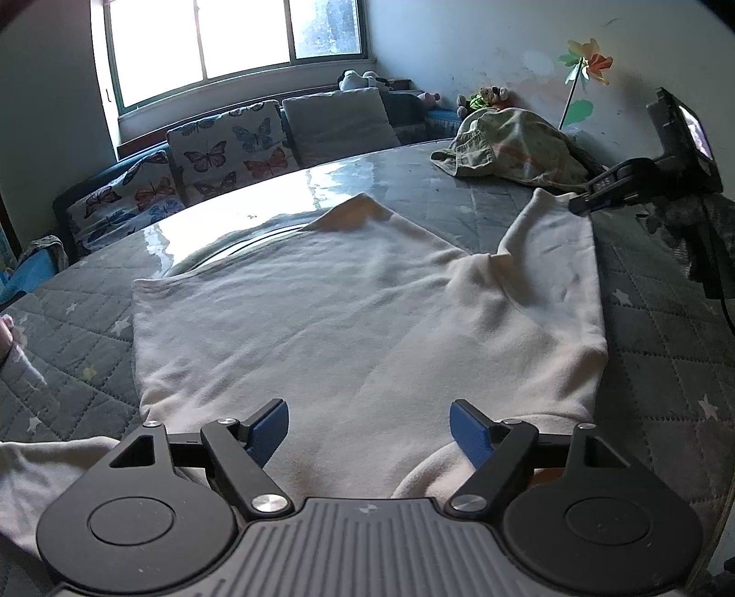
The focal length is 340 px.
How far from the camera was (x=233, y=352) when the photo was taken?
225 millimetres

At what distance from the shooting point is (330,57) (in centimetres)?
218.9

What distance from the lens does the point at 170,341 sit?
23.8 cm

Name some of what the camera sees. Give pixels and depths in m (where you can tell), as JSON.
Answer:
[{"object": "paper pinwheel", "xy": [586, 57]}, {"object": "bright window", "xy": [239, 41]}, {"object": "grey quilted cover", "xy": [665, 345]}, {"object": "cream sweatshirt", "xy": [321, 321], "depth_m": 0.242}]

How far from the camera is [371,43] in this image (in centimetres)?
220.2

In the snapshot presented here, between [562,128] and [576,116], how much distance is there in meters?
0.112

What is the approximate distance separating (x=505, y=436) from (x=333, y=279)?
0.696 ft

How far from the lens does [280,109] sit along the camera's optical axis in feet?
5.076

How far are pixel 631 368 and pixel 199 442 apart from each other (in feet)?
0.803

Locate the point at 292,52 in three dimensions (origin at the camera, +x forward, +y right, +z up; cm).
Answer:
(203.0, -60.7, 213.2)

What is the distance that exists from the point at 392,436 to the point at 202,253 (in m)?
0.308

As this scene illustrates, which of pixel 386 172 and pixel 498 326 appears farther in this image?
pixel 386 172

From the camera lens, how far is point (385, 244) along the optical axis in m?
0.321

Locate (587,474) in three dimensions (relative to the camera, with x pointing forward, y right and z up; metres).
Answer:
(0.061, 0.050, -0.035)

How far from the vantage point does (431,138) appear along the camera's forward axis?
1.959 meters

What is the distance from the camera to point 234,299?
0.274 m

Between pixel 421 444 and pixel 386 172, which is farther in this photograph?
pixel 386 172

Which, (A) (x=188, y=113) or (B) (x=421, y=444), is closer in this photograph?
(B) (x=421, y=444)
